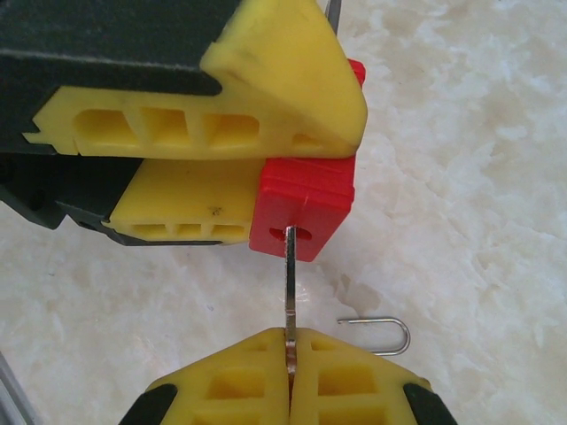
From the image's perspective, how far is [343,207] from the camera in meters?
0.07

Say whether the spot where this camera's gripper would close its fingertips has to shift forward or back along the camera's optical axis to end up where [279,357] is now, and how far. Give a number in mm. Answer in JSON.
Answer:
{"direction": "back", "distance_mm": 19}

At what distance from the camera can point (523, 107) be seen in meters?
0.32

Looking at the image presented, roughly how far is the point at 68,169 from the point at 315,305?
0.23m

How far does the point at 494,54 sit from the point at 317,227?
0.35 meters

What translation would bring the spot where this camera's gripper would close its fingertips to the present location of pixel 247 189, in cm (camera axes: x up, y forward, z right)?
(4.4, 1.6, -1.2)

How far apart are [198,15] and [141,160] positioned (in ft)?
0.20

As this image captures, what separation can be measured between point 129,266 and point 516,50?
1.380 feet

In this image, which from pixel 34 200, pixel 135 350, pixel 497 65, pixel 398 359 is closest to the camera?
pixel 34 200

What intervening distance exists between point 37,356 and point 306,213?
1.164 feet

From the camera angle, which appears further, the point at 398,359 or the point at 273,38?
the point at 398,359

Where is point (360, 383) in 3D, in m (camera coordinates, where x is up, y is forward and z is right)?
(-0.034, 0.071, 0.016)

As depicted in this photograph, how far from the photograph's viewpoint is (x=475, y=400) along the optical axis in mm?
268

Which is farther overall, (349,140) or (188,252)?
(188,252)

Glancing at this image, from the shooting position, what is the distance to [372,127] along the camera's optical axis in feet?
1.08

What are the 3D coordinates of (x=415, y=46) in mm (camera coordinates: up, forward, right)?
(169, 343, 131)

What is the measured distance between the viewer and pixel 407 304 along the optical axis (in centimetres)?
29.0

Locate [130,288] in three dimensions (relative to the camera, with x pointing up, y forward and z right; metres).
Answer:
(-0.066, 0.320, -0.141)

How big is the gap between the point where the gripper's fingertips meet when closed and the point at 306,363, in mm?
22

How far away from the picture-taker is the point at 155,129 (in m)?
0.07

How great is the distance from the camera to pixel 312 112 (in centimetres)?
6.5

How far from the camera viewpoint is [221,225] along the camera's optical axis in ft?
0.38

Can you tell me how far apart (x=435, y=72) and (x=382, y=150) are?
0.317ft

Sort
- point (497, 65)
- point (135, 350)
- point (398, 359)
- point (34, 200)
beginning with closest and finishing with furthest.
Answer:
1. point (34, 200)
2. point (398, 359)
3. point (135, 350)
4. point (497, 65)

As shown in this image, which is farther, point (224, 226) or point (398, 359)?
point (398, 359)

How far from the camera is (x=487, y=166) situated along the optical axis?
12.14 inches

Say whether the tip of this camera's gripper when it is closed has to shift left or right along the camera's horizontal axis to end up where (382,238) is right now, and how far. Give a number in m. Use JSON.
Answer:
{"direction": "right", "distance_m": 0.086}
